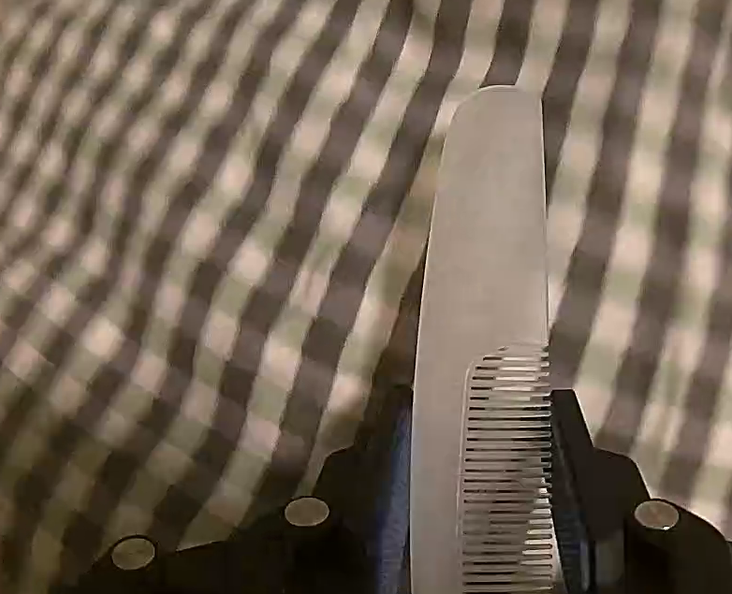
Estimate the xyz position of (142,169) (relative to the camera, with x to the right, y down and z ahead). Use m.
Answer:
(-0.061, -0.033, 0.145)

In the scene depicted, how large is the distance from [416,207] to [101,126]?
9.6 cm

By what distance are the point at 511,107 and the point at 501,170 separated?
1.9 centimetres

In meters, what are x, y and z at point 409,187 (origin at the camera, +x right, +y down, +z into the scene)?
(0.010, -0.026, 0.135)

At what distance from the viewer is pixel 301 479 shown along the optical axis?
0.397 ft

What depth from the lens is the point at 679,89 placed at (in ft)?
0.426

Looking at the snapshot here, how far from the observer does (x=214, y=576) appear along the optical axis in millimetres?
75

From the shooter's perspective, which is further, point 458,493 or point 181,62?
point 181,62

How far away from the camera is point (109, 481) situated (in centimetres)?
12.0

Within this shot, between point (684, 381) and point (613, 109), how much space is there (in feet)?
0.234

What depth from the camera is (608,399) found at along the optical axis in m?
0.120

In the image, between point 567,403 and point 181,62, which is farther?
point 181,62

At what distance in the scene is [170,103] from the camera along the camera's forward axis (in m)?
0.149

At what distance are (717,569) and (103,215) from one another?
0.511ft

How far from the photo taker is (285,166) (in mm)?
140

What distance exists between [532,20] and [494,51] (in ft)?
0.047

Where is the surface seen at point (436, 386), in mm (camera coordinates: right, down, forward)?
(14, 18, 113)

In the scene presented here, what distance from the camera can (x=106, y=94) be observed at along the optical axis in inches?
6.01

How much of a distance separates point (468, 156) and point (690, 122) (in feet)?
0.204

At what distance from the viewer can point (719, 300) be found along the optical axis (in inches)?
4.83
